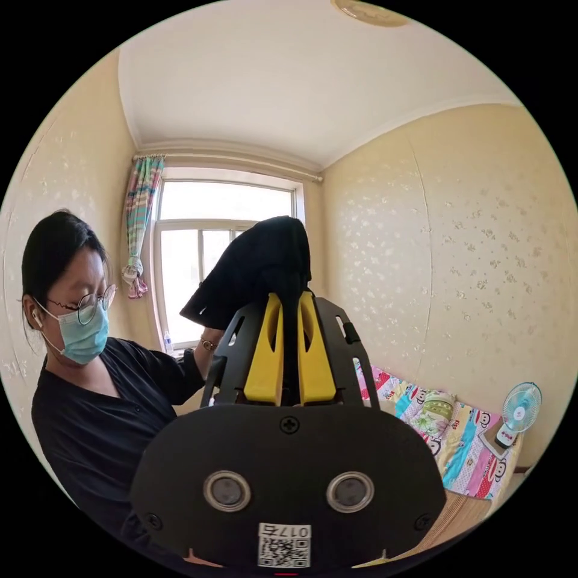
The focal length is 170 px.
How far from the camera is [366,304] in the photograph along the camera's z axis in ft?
5.848

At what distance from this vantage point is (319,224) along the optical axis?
2.239 metres

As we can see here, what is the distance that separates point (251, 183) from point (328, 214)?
1150mm

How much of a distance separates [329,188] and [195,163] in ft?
5.814

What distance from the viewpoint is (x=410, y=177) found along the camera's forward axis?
3.603 ft

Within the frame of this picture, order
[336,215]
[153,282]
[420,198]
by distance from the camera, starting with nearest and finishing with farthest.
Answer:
[420,198], [153,282], [336,215]

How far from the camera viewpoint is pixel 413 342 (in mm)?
1292

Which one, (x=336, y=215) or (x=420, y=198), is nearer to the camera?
(x=420, y=198)

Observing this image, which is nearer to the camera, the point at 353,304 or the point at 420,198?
the point at 420,198

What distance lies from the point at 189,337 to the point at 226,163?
2.159m

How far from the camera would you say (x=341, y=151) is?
65.27 inches

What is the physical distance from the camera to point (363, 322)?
1.837 meters

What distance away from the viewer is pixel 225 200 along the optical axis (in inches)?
75.10

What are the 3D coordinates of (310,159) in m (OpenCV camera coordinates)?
(0.288, -1.878, 1.906)

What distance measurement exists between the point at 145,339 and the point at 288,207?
2549mm

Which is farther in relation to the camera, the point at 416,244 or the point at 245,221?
the point at 245,221

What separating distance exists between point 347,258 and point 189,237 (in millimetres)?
1933

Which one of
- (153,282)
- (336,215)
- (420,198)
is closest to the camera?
(420,198)

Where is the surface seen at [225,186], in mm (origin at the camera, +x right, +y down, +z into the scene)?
(-859, -1425, 1881)

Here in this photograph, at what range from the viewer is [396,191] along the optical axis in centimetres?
126.7

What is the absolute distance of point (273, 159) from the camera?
1.788 m

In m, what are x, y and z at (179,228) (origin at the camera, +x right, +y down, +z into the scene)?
(-1.314, -0.768, 1.654)

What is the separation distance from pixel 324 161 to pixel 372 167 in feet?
2.692
